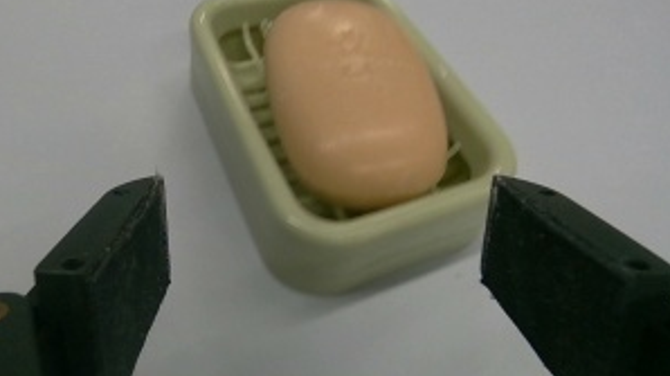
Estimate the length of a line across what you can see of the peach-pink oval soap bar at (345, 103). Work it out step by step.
Actual span ≈ 5.6 cm
Edge pixels: (276, 127), (430, 75)
Span in the image = √((430 − 276)² + (127 − 75)²) = 163 px
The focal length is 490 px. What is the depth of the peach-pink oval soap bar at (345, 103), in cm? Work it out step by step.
Depth = focal length × actual span ÷ span in the image = 490 × 5.6 ÷ 163 = 16.8 cm
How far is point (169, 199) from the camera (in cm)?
17.9
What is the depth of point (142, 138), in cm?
19.5
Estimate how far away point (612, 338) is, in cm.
7.0
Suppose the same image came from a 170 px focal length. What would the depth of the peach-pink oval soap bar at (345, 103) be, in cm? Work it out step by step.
Depth = focal length × actual span ÷ span in the image = 170 × 5.6 ÷ 163 = 5.8 cm
